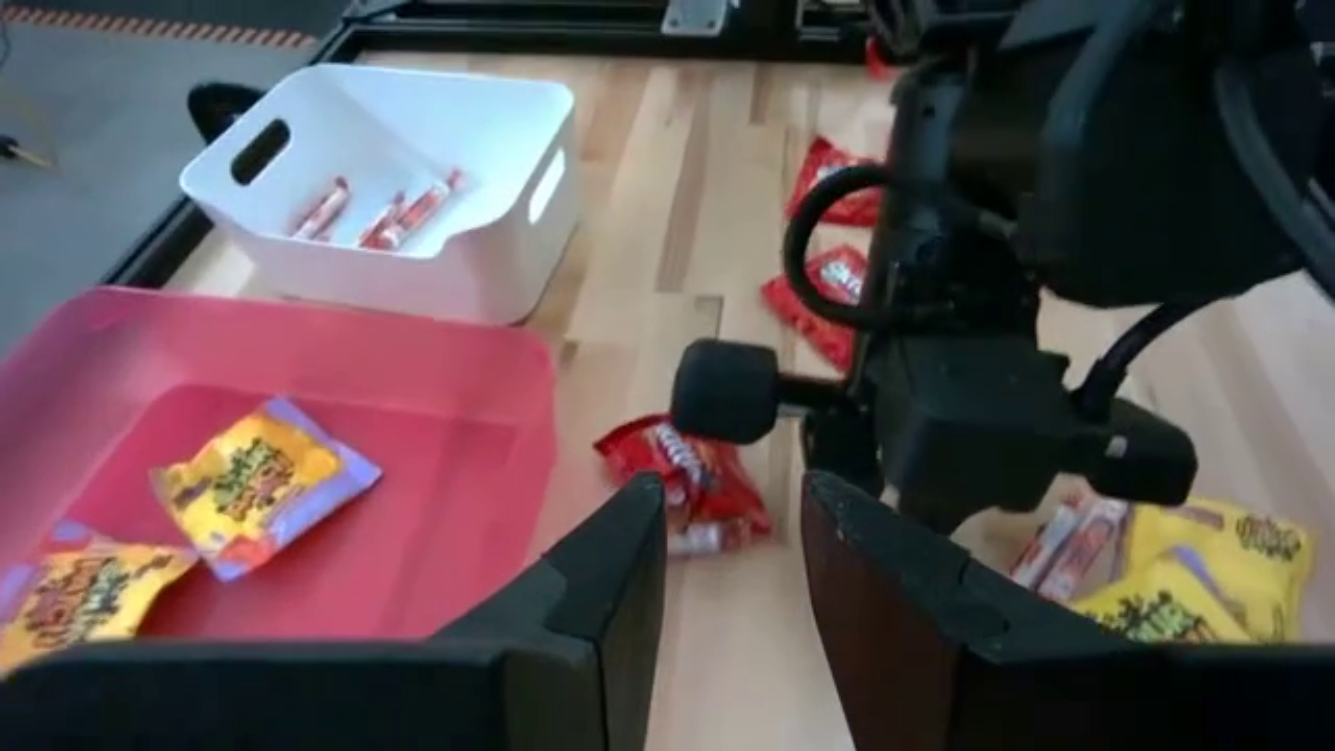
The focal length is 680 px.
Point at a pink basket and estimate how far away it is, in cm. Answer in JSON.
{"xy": [147, 366], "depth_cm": 36.7}
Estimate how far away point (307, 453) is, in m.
0.337
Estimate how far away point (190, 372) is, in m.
0.373
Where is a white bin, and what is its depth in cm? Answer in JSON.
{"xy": [386, 128], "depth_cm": 46.0}
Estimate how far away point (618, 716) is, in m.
0.067
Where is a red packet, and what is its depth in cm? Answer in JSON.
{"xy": [837, 268], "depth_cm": 40.9}
